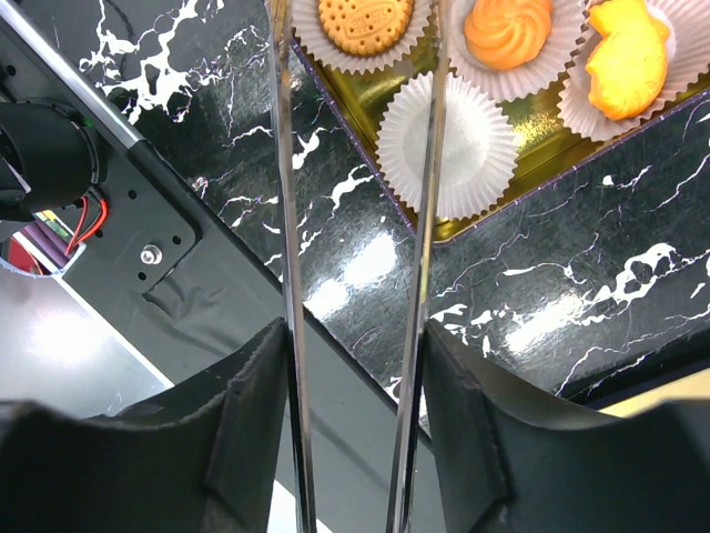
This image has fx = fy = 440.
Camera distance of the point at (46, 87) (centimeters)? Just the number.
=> 26.8
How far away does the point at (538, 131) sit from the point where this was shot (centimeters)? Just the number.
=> 22.6
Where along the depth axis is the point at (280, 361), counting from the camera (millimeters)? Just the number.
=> 125
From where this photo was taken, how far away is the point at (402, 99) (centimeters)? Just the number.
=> 21.8
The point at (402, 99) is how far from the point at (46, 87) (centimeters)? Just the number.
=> 22.4
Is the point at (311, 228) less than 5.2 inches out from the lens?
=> no
